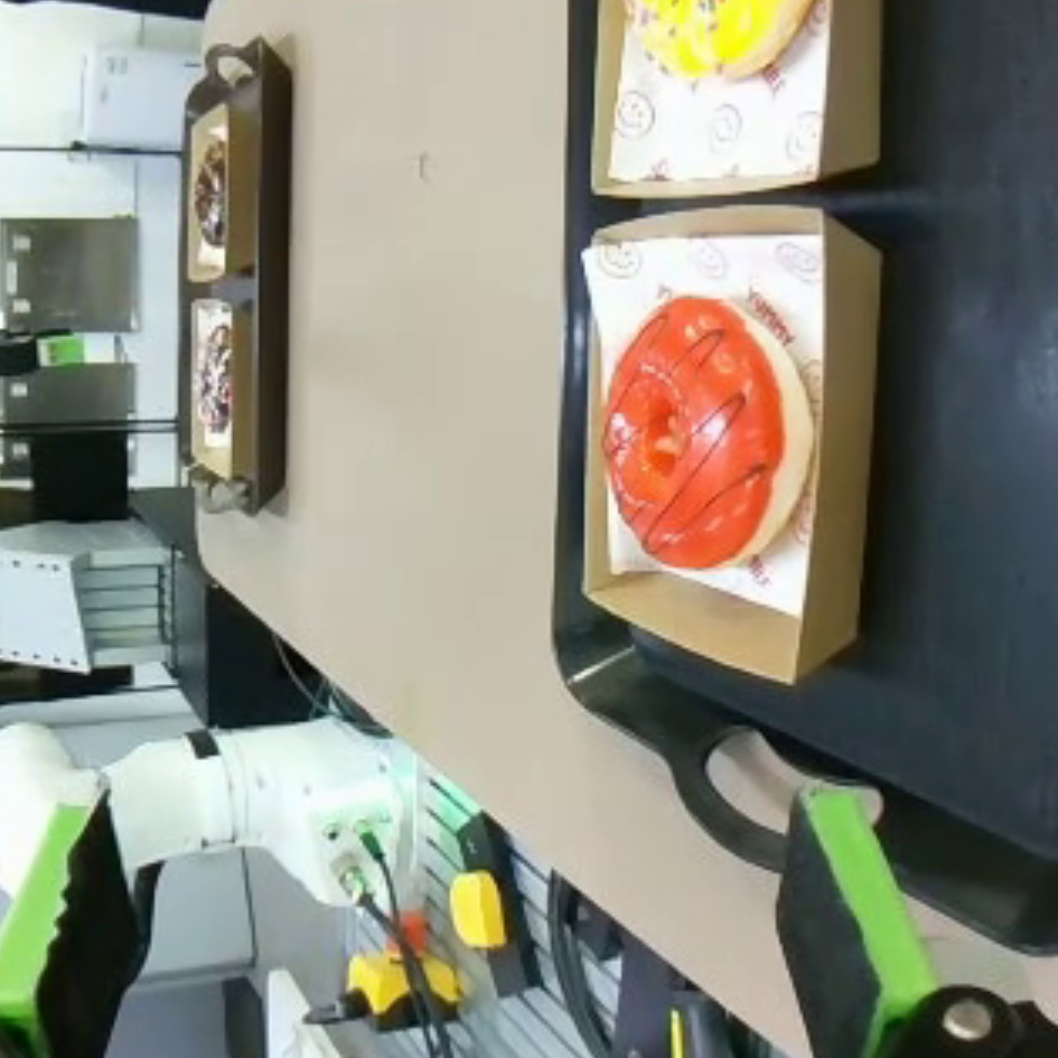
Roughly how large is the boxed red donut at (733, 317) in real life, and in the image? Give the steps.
Physical size: about 15.2 cm
Opposite edges: (732, 209), (732, 666)
Size in pixels = 666 - 209 = 457 px
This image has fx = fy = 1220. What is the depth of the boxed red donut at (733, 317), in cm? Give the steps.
Distance = focal length * physical size / size in pixels = 1220 * 15.2 / 457 = 40.6 cm
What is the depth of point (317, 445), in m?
0.89
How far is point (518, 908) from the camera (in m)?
0.93
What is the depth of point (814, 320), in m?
0.36
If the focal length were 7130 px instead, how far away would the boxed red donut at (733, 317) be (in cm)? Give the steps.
Distance = focal length * physical size / size in pixels = 7130 * 15.2 / 457 = 237.1 cm
